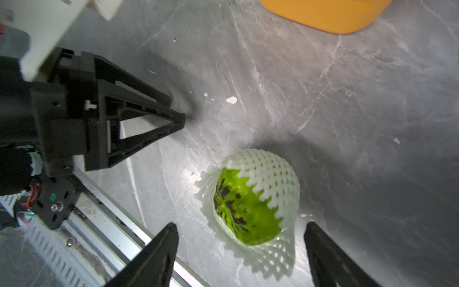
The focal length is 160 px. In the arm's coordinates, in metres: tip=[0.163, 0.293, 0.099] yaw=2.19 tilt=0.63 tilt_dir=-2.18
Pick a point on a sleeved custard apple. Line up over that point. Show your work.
Sleeved custard apple: at (245, 211)
Going straight down, the gripper lands at: (243, 220)
Gap right in the picture ~ 0.002 m
Gap up in the picture ~ 0.006 m
Picture right, in the arm's axes = (cos(yaw), sin(yaw)) = (cos(2.19), sin(2.19)) = (-0.580, 0.814)
Picture up, in the arm's axes = (-sin(yaw), cos(yaw)) = (-0.814, -0.580)
Move = gap right * picture right + gap up * picture up = 0.002 * (-0.580, 0.814) + 0.006 * (-0.814, -0.580) = (-0.006, -0.002) m
New position = tip + move = (0.163, 0.293) + (-0.006, -0.002) = (0.157, 0.291) m
Distance to move = sqrt((-0.006)**2 + (-0.002)**2) = 0.006 m
Lined up already (within 0.02 m)? 0.006 < 0.02, so yes
